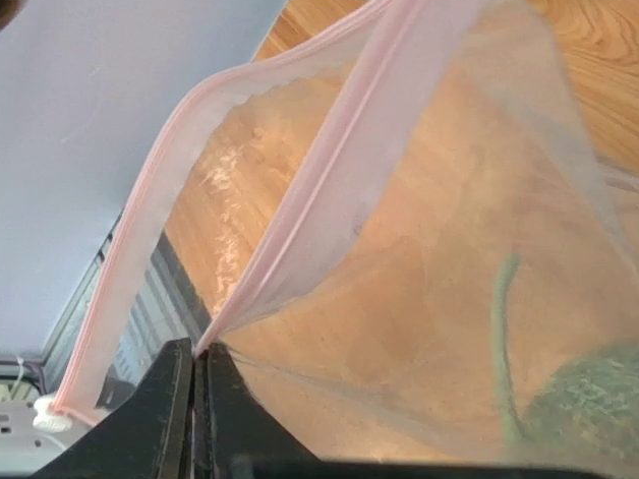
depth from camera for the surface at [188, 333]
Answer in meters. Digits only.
0.675
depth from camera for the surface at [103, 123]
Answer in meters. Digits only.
0.690
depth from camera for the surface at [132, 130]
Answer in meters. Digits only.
0.718
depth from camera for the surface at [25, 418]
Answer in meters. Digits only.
0.475
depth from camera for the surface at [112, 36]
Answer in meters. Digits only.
0.632
